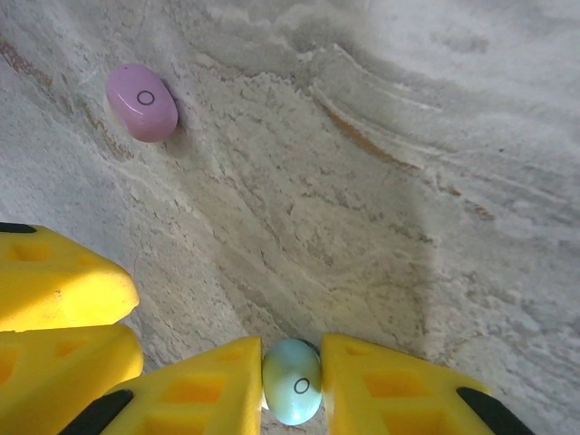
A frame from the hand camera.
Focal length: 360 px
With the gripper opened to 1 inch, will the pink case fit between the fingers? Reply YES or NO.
YES
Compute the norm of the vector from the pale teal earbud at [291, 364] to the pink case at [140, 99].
roughly 3.0 inches
